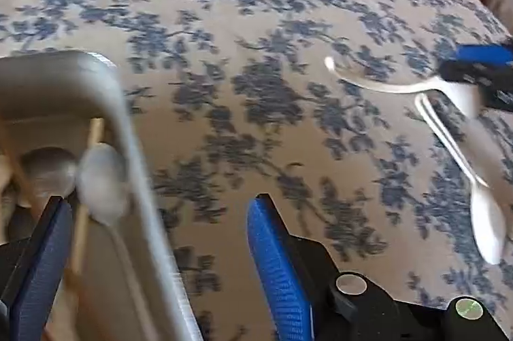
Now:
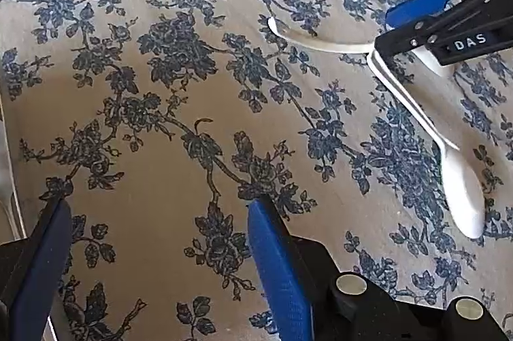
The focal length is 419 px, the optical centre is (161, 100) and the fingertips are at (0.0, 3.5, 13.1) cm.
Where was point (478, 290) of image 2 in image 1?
[507, 324]
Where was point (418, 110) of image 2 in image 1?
[465, 163]
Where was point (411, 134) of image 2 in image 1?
[461, 188]
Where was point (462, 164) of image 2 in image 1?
[489, 199]
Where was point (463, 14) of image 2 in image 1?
out of view
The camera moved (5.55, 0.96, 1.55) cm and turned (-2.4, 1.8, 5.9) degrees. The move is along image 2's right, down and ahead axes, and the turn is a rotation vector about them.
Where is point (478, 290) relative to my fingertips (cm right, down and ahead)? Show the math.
In image 1: (507, 324)
Lens distortion: too large to triangulate
Depth by eye ≈ 17.1 cm
Right of the camera ≈ 18.3 cm
Down from the camera ≈ 11.0 cm
From the fingertips = (right, down, depth) - fingertips = (18.3, 11.0, 17.1) - (0.0, 3.5, 13.1) = (18.3, 7.5, 4.0) cm
Between the fingers? no
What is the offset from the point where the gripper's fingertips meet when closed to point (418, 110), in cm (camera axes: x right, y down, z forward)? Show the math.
In image 1: (465, 163)
Lens distortion: too large to triangulate
Depth by eye ≈ 24.7 cm
Right of the camera ≈ 17.6 cm
Down from the camera ≈ 0.7 cm
From the fingertips = (right, down, depth) - fingertips = (17.6, 0.7, 24.7) - (0.0, 3.5, 13.1) = (17.6, -2.8, 11.6) cm
Between the fingers? no
